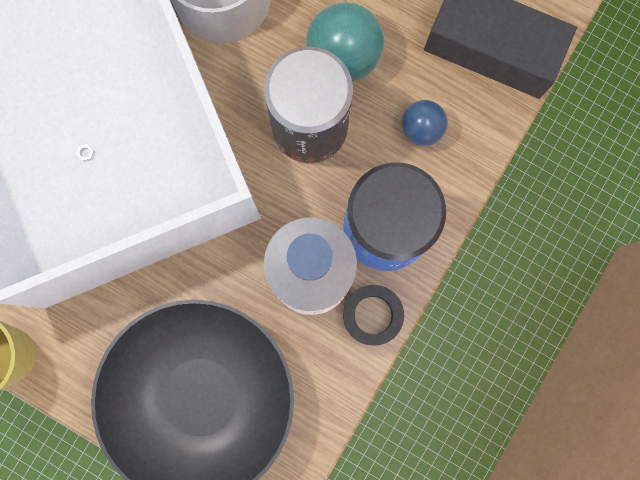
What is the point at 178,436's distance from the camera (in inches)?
29.33

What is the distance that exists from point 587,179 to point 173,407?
1.203 meters

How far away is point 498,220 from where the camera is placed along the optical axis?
172.2 cm

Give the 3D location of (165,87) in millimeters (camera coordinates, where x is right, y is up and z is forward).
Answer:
(-135, 133, 779)

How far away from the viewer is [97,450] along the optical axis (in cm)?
167.3

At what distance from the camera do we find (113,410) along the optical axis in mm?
727

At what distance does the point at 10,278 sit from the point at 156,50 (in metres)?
0.240

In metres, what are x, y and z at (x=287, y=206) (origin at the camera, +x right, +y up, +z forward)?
(-0.028, 0.029, 0.771)

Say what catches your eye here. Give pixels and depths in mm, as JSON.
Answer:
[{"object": "ball", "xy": [424, 123], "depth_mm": 739}, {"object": "box", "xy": [502, 42], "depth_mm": 735}]

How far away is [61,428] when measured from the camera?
1677 millimetres

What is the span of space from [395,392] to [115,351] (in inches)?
40.67

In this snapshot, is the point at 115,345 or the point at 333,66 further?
the point at 115,345

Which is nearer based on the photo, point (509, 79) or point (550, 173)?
point (509, 79)

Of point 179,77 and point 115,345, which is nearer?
point 115,345

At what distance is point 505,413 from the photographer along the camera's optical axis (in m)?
1.682

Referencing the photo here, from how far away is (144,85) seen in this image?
2.558 ft

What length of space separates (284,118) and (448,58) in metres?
0.198

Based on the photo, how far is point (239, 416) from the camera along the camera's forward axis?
74.7 cm
